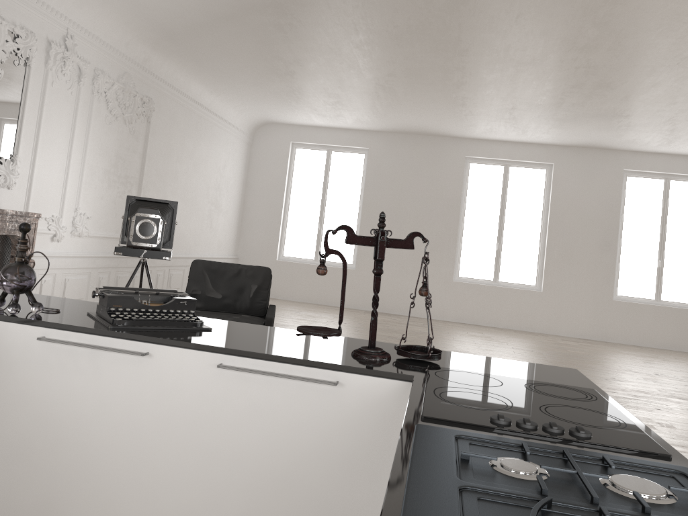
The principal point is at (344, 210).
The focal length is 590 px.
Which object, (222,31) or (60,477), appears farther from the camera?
(222,31)

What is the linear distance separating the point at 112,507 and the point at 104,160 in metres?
6.52

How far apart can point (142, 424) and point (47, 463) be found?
1.14 ft

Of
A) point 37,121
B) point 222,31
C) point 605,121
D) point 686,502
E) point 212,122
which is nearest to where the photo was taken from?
point 686,502

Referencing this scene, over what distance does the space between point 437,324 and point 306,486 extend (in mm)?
9927

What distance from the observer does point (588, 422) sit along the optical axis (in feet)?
4.53

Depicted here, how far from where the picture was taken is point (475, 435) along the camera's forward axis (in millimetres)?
1183

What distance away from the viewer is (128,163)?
27.2 feet

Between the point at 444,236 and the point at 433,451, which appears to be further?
the point at 444,236

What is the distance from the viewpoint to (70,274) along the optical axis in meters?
7.25

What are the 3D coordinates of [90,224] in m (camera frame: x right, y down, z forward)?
(-3.22, 0.18, 7.55)

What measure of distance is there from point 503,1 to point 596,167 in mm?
7209

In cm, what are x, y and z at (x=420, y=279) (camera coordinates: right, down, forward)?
(160, 145, 1238)

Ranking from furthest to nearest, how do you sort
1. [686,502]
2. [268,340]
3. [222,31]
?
[222,31] → [268,340] → [686,502]

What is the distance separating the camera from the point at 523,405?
4.87 feet

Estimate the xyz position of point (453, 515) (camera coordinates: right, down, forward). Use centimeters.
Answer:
(15, 41, 80)

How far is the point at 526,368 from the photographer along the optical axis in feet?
6.84

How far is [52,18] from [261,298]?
151 inches

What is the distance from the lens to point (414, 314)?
12.3 metres

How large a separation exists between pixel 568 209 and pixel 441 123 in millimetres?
3220

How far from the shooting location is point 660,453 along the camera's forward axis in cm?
120

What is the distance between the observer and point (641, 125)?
9847mm
